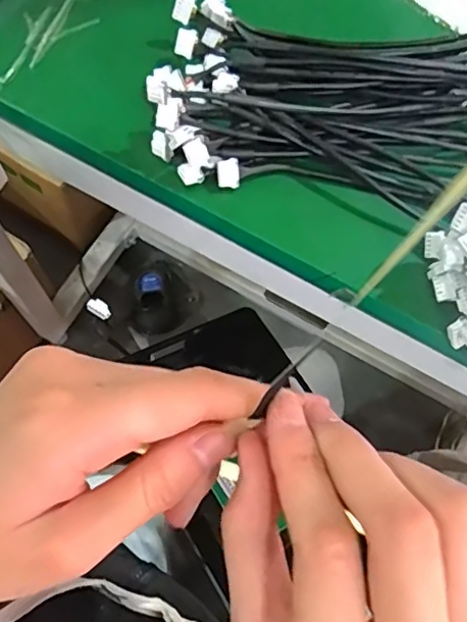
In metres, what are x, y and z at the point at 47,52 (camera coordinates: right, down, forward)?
(-0.115, -0.159, 0.376)

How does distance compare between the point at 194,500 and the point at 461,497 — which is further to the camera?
the point at 194,500

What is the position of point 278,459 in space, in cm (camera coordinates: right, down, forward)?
(1.2, 3.9, 15.1)

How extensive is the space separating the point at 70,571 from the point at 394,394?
0.993 meters

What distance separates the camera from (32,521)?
0.498 feet

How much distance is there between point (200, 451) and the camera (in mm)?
166

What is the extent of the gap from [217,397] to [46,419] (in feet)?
0.147

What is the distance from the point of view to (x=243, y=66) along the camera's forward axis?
35.5 cm

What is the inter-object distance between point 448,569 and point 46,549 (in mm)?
100

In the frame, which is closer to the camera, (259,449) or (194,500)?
(259,449)

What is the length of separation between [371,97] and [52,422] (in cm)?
29.5

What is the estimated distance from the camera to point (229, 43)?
1.209ft

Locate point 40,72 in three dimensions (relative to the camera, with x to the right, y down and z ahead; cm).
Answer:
(-11.8, -14.5, 37.1)

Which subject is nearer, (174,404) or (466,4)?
(174,404)

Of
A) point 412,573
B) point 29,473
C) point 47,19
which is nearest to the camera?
point 412,573

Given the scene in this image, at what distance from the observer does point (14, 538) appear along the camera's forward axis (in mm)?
149

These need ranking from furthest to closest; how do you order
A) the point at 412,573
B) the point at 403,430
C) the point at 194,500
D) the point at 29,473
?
the point at 403,430 → the point at 194,500 → the point at 29,473 → the point at 412,573

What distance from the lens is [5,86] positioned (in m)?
0.363

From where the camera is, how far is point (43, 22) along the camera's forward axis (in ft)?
1.258

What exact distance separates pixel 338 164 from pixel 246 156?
2.15 inches

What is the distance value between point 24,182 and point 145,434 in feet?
3.186

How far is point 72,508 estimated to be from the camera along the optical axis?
0.156 meters

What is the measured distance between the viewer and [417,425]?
1.087 m
